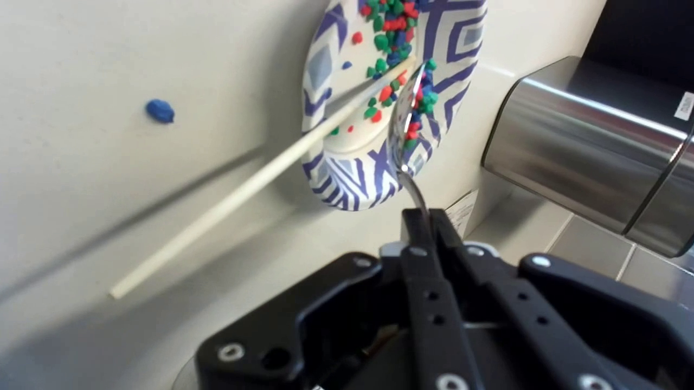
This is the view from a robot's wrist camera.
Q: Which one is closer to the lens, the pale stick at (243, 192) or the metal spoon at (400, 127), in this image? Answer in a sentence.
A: It looks like the pale stick is nearer.
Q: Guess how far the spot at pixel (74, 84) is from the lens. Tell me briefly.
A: 12.3 cm or so.
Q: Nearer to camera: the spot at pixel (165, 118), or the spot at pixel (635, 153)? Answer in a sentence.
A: The closer one is the spot at pixel (165, 118).
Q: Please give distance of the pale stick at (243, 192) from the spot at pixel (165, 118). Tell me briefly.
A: Somewhere around 5.4 cm.
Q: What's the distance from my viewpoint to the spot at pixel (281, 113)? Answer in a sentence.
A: The spot at pixel (281, 113) sits about 19.4 cm away.
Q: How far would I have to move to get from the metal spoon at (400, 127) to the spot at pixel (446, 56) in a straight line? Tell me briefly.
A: 9.5 cm or so.
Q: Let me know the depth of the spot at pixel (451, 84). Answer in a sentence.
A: The spot at pixel (451, 84) sits about 24.9 cm away.
